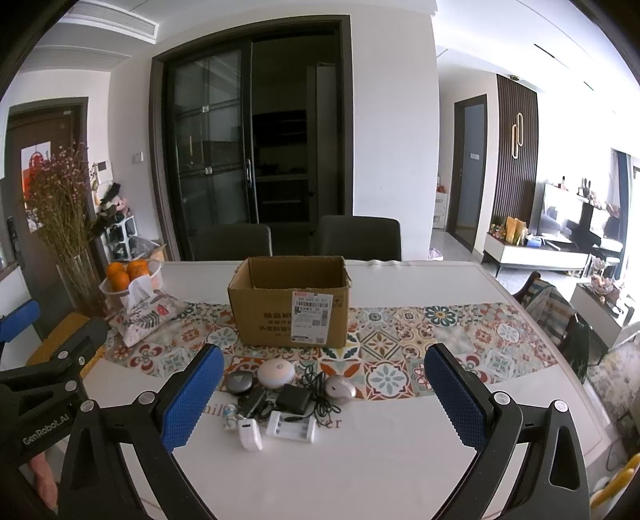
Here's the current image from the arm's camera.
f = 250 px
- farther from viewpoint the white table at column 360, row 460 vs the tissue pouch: tissue pouch
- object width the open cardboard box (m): 0.236
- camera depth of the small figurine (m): 0.347
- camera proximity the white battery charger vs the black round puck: white battery charger
